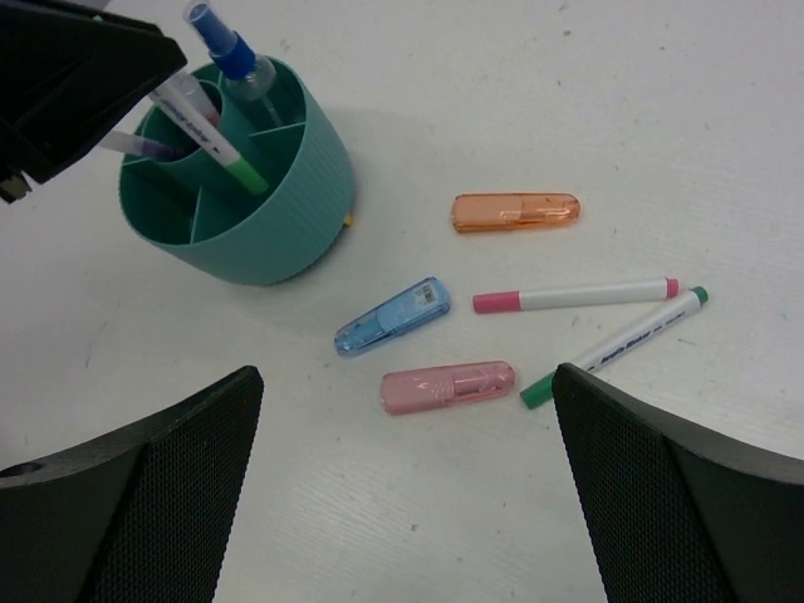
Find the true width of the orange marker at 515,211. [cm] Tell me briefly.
The orange marker at 515,211 has a width of 2.4 cm.

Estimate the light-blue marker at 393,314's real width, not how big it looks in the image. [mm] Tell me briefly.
The light-blue marker at 393,314 has a width of 24 mm.

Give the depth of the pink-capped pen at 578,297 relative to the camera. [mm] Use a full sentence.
Seen from the camera, the pink-capped pen at 578,297 lies at a depth of 308 mm.

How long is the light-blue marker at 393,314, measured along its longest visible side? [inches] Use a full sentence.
The maximum extent of the light-blue marker at 393,314 is roughly 3.4 in.

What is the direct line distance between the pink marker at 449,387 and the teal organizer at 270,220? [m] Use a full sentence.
The distance of the pink marker at 449,387 from the teal organizer at 270,220 is about 0.150 m.

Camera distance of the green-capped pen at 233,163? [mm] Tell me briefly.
The green-capped pen at 233,163 sits 288 mm from the camera.

